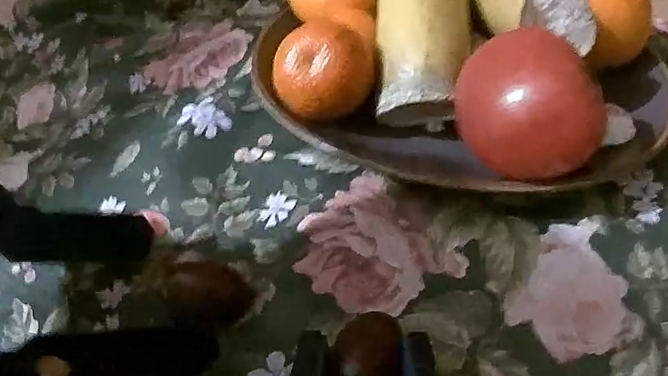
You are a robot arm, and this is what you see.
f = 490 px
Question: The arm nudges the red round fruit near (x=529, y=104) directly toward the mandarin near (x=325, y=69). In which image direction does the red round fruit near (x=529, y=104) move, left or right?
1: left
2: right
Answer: 1

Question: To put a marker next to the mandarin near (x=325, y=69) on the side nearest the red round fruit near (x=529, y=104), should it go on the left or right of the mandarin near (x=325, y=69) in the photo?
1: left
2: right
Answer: 2

